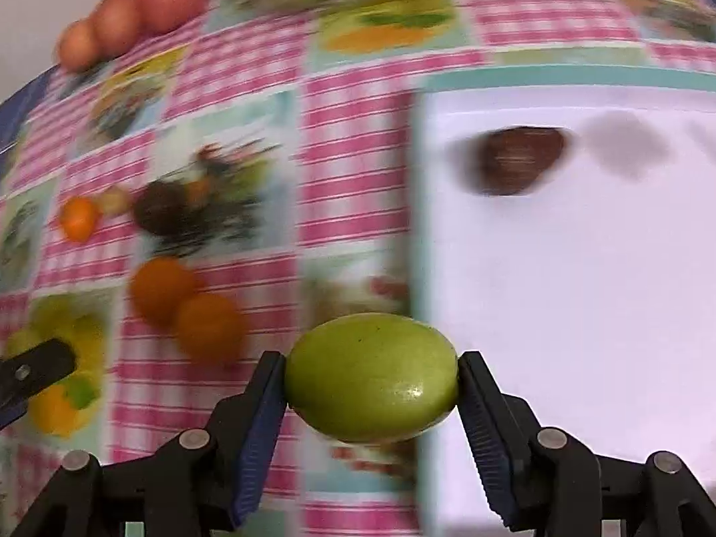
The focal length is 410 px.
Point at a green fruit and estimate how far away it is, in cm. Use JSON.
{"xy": [368, 377], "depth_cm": 9.9}
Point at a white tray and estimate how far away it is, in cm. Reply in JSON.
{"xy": [623, 296], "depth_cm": 16.2}
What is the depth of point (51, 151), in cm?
32.6
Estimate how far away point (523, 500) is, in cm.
6.3
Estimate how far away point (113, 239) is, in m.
0.253
